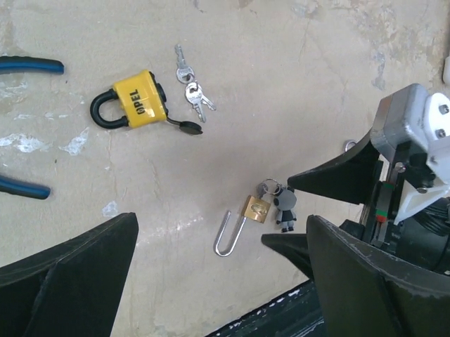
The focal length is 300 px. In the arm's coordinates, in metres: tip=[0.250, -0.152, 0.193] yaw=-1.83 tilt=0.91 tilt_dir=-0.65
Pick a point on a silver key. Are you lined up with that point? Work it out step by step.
Silver key: pixel (193, 93)
Spot straight below the gripper: (148, 189)
Gap right in the image ≈ 0.046 m
Gap up in the image ≈ 0.102 m
Image right, in the arm's axes = (cos(yaw), sin(yaw)) = (cos(-1.83), sin(-1.83)) = (-0.256, -0.967)
Image up, in the arm's axes = (-sin(yaw), cos(yaw)) = (0.967, -0.256)
Move = gap right · image right + gap up · image up = 0.046 · (-0.256, -0.967) + 0.102 · (0.967, -0.256) = (0.087, -0.071) m
Target = tip + move = (0.250, -0.152) + (0.087, -0.071) = (0.337, -0.223) m
Length of the move = √(0.087² + (-0.071)²) = 0.112 m
Lined up (within 0.02 m)? 0.112 ≥ 0.02, so no
